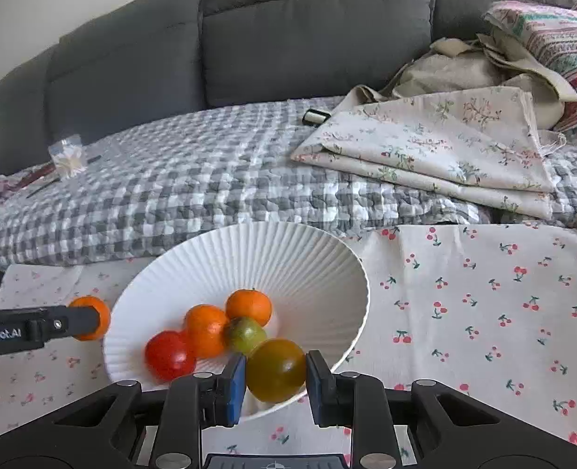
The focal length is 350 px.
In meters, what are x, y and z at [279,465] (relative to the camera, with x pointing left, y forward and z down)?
(0.001, 0.052, 0.041)

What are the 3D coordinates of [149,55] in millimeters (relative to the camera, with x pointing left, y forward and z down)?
(370, 815, -499)

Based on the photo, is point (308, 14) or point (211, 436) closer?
point (211, 436)

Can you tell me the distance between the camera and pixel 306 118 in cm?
56.8

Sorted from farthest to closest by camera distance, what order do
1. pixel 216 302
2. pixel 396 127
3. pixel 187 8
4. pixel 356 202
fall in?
pixel 187 8 > pixel 396 127 > pixel 356 202 > pixel 216 302

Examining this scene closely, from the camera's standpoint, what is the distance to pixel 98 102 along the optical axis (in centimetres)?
86.4

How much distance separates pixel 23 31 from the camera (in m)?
0.973

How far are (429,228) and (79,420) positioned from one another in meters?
0.311

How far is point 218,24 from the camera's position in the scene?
777 mm

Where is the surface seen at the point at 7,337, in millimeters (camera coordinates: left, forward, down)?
(126, 114, 42)

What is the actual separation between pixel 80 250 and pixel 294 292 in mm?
315

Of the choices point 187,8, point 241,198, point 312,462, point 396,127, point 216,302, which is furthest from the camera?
point 187,8

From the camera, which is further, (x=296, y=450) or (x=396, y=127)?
(x=396, y=127)

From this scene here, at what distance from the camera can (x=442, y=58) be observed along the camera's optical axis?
1.851ft

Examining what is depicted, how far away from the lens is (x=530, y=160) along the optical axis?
0.328m

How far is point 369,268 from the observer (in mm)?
313

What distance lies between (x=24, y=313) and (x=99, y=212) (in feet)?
1.090

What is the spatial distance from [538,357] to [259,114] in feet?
2.121

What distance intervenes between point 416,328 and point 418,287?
0.046 metres

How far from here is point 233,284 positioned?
0.316 meters

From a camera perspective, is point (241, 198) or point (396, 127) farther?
point (396, 127)

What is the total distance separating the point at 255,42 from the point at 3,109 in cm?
96.3

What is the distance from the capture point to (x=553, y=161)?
33.4 centimetres
